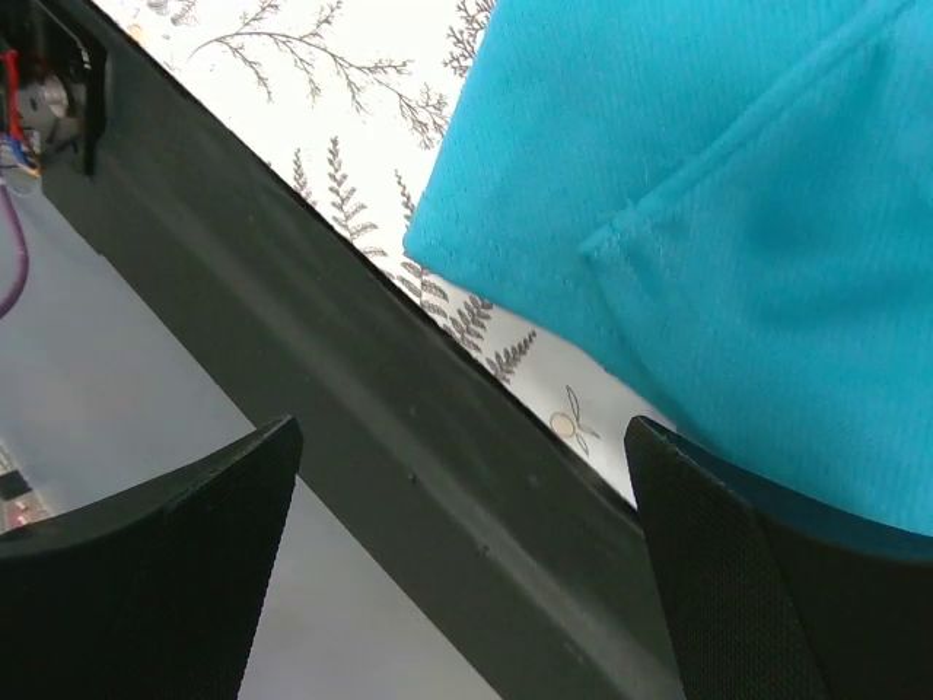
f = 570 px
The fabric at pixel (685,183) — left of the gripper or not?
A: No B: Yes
A
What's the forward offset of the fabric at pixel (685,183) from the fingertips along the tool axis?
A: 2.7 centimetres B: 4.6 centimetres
A
